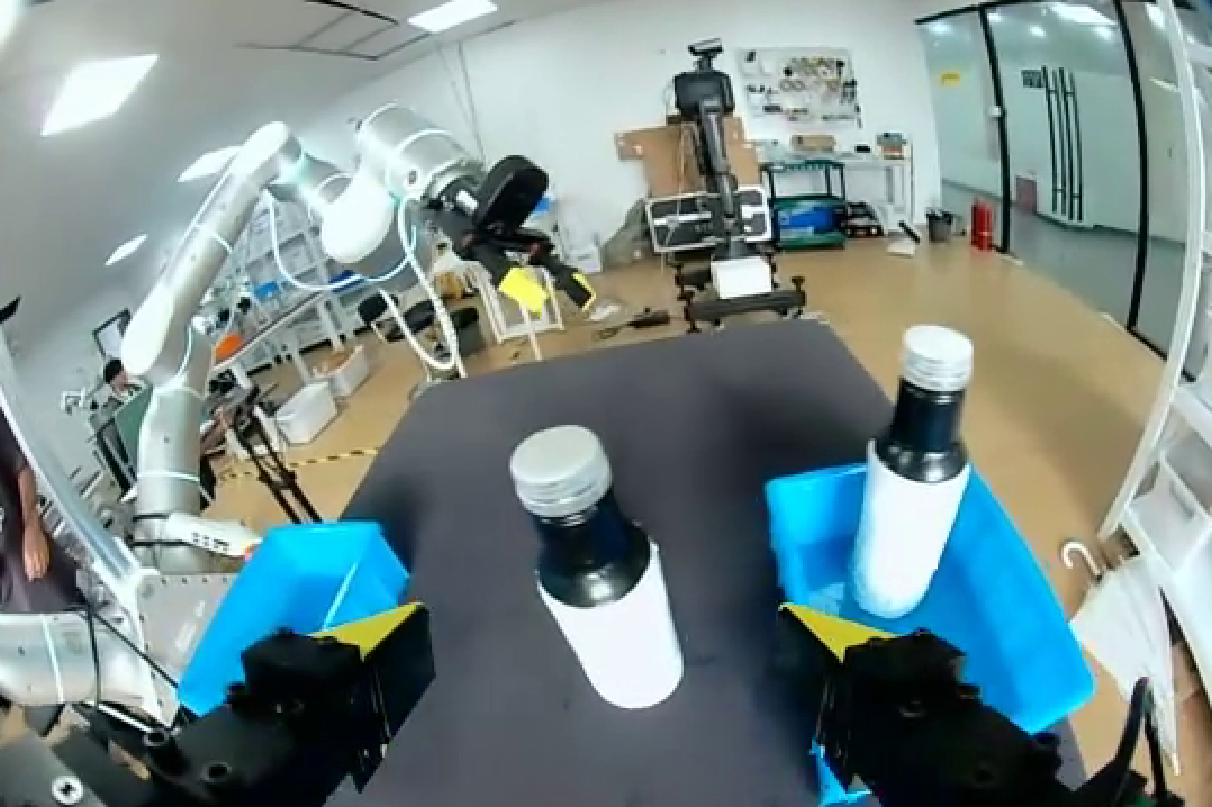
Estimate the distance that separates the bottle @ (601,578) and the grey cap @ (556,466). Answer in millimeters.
The distance is about 61mm.
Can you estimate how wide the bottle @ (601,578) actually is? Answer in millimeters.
It measures about 61mm.
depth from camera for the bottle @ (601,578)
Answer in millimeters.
Approximately 215mm.
